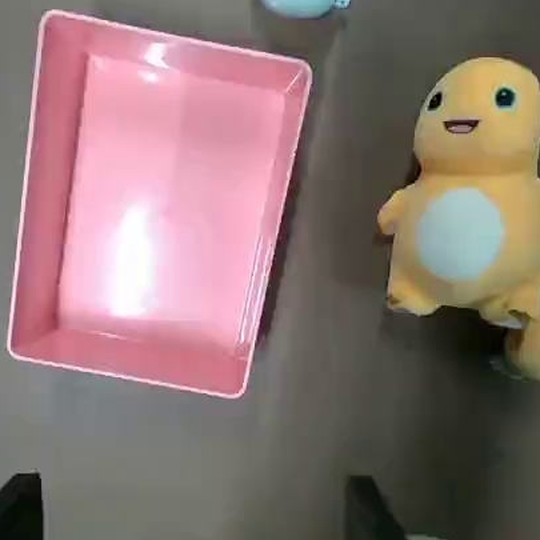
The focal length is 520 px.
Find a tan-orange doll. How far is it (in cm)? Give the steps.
Pixel: (472, 224)
Edges: (444, 304), (525, 69)
Size in the image = √((525 - 444)² + (304 - 69)²) = 249 px
True size ≈ 21.8 cm
Distance from the camera = focal length × true size / size in the image = 520 × 21.8 / 249 = 45.5 cm
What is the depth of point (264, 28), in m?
0.537
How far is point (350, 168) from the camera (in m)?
0.568
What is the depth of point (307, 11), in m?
0.500
